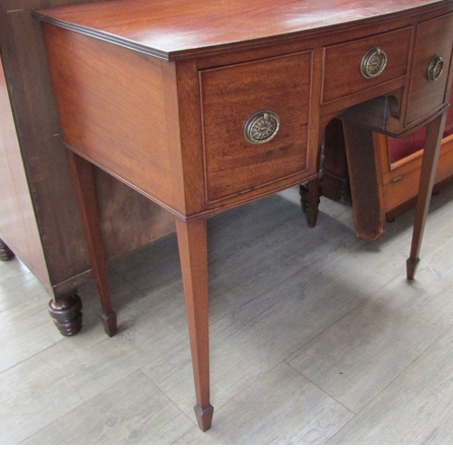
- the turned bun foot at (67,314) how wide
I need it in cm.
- ~8 cm
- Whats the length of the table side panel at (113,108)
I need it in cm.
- ~46 cm
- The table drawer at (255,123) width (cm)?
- ~26 cm
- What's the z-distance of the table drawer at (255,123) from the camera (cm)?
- ~166 cm
